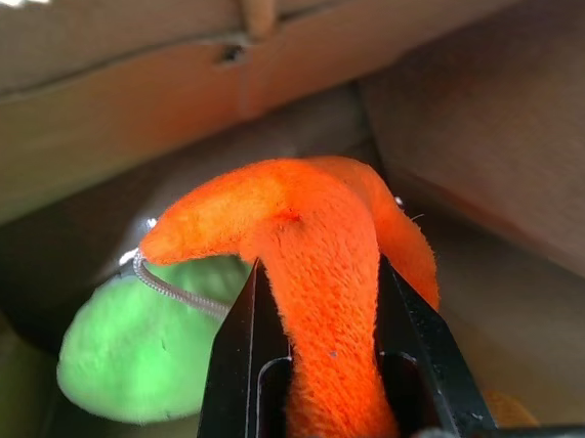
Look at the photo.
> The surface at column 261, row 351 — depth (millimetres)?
About 65 mm from the camera.
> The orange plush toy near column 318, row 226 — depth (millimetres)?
About 75 mm from the camera.
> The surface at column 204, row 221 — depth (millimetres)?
About 95 mm from the camera.
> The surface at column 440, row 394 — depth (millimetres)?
About 60 mm from the camera.
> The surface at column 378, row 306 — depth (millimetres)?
About 71 mm from the camera.
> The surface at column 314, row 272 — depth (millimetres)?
About 69 mm from the camera.
